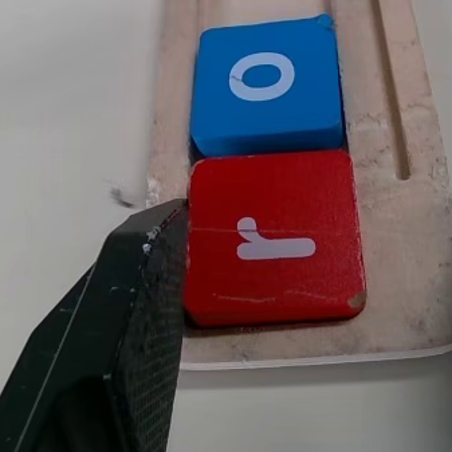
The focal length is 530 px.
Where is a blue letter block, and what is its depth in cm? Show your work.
Location: (266, 90)
Edges: (194, 91), (339, 80)
Apparent span = sqrt((339 - 194)^2 + (91 - 80)^2) = 145 px
Physical span: about 3.2 cm
Depth = focal length * physical span / apparent span = 530 * 3.2 / 145 = 11.7 cm
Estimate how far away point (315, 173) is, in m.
0.103
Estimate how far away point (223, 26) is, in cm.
12.3
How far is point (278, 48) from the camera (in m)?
0.120
